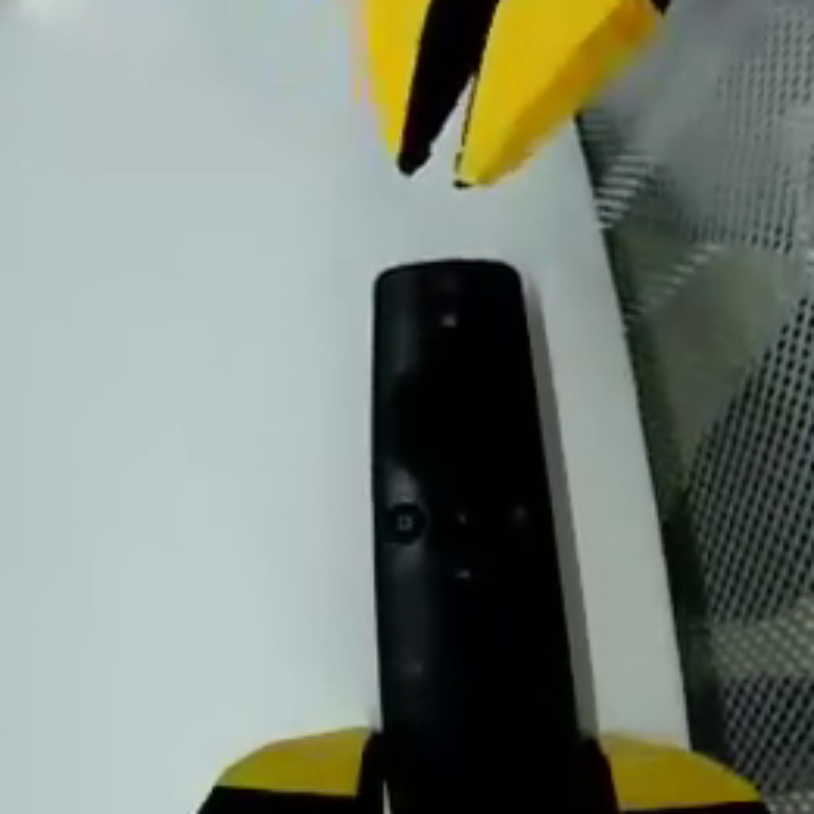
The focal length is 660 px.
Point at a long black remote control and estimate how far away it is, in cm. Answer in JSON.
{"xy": [484, 750], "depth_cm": 10.3}
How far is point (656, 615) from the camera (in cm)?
13.5
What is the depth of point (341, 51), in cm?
23.5
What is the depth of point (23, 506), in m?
0.149
